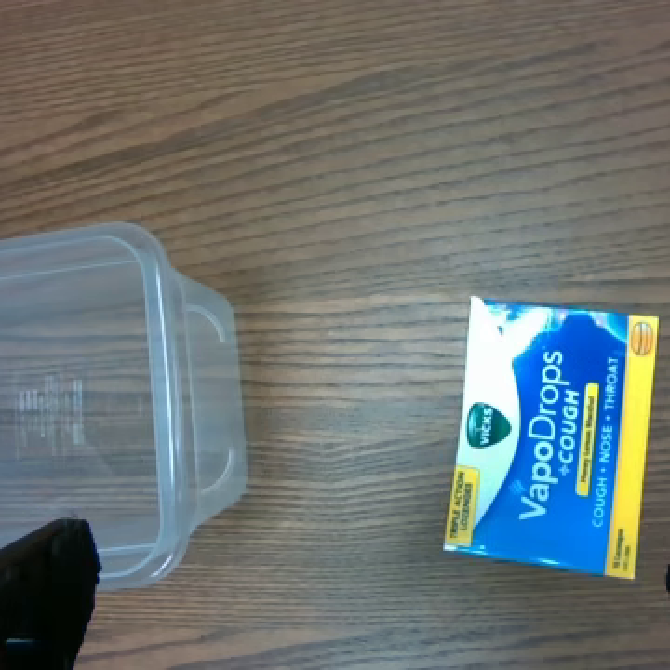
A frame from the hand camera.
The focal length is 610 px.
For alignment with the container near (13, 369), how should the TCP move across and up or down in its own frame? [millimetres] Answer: You'd move 203 mm to the left and 87 mm down.
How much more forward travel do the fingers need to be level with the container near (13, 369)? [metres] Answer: Close to 0.223 m.
